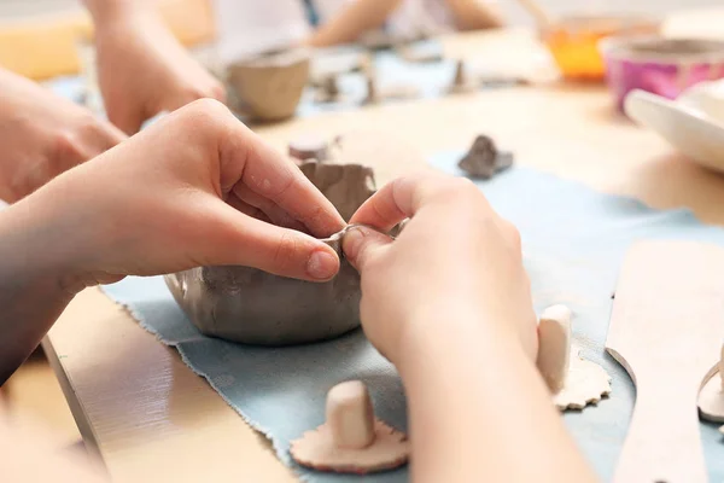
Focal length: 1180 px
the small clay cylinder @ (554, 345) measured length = 1.4 in
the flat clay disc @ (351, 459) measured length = 1.9 in
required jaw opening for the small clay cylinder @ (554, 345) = 0.5 in
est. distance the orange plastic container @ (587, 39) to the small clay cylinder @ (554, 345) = 25.9 in
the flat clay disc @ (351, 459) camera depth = 18.5 in
